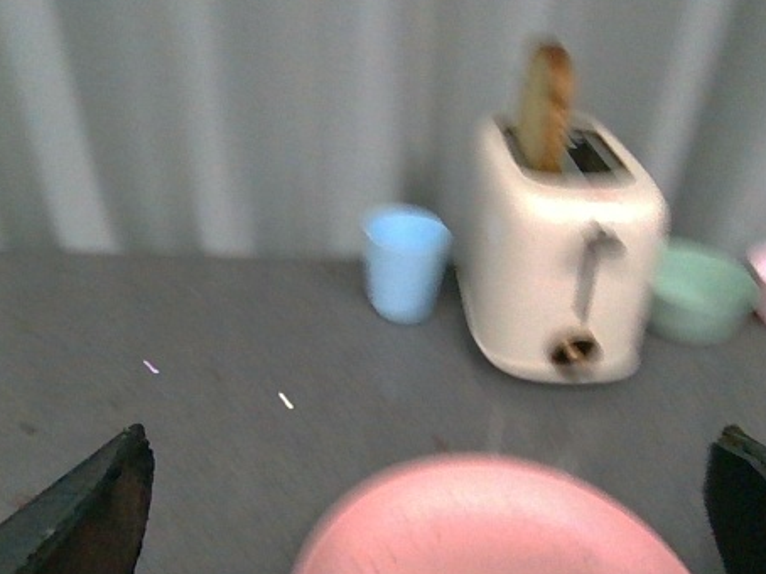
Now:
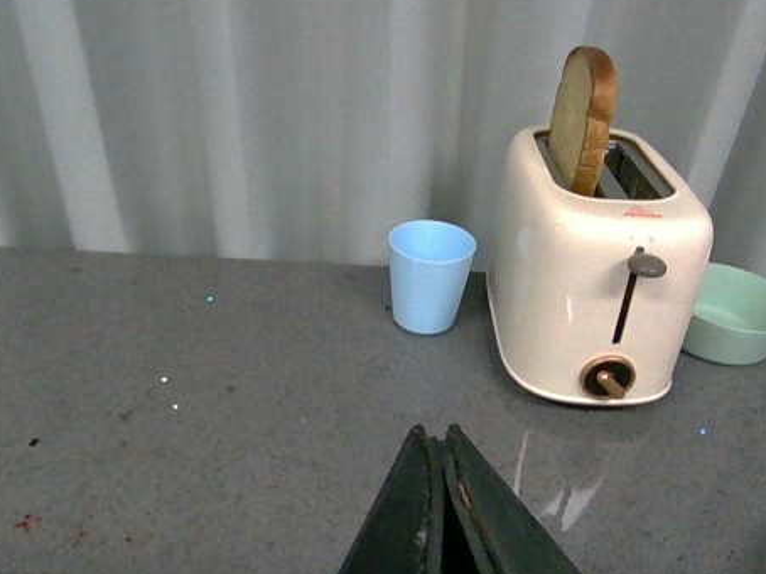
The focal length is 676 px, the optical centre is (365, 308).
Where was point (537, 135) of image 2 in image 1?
[502, 126]
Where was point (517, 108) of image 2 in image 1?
[483, 101]
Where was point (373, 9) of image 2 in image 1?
[345, 10]
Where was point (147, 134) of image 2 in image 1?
[130, 134]
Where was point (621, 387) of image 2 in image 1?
[590, 365]
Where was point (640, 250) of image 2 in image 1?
[601, 233]
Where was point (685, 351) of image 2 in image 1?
[653, 333]
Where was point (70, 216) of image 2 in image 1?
[56, 217]
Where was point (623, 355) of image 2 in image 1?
[589, 334]
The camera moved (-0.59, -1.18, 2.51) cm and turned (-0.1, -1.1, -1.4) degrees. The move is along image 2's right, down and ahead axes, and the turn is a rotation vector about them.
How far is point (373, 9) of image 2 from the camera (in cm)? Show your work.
Match in image 1: (345, 10)
Lens distortion: small
With the camera's turn undone = (345, 10) rotated by (0.1, 1.1, 1.4) degrees = (365, 8)
Shift in x = 365 - 373 = -8 px, too small to triangulate
Estimated depth: about 57.8 cm
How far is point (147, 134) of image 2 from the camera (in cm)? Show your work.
Match in image 1: (130, 134)
Lens distortion: small
With the camera's turn undone = (130, 134) rotated by (0.1, 1.1, 1.4) degrees = (149, 128)
Shift in y = 128 - 134 = -6 px, too small to triangulate
Estimated depth: about 66.6 cm
